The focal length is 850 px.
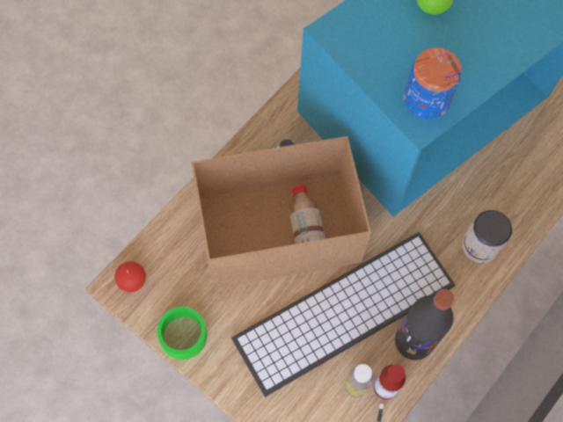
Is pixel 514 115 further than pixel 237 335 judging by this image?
Yes

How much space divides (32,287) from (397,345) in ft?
4.134

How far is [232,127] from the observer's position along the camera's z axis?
2665 mm

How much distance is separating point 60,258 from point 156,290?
3.014 ft

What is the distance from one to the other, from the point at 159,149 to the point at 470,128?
1.135 m

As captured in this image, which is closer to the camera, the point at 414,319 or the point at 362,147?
the point at 414,319

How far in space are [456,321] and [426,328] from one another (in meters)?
0.237

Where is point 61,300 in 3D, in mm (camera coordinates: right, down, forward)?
(-636, 258, 2448)

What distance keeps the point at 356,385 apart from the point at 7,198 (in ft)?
4.809

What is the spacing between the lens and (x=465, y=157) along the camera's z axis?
5.842 ft

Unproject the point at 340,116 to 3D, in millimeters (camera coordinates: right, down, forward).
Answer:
(115, -183, 1639)

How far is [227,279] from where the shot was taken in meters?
1.632

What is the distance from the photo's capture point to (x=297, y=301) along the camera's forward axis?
5.421ft

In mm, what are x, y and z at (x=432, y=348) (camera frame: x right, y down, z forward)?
(276, 252, 1551)

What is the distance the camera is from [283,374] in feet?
5.238

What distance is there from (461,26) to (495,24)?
6.3cm

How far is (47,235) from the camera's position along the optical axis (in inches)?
99.24

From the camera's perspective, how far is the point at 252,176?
1.693m

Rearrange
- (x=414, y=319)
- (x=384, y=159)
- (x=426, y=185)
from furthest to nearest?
(x=426, y=185), (x=384, y=159), (x=414, y=319)

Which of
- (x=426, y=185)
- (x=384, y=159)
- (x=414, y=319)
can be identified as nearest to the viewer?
(x=414, y=319)

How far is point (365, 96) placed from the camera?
1.491m

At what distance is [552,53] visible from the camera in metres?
1.733
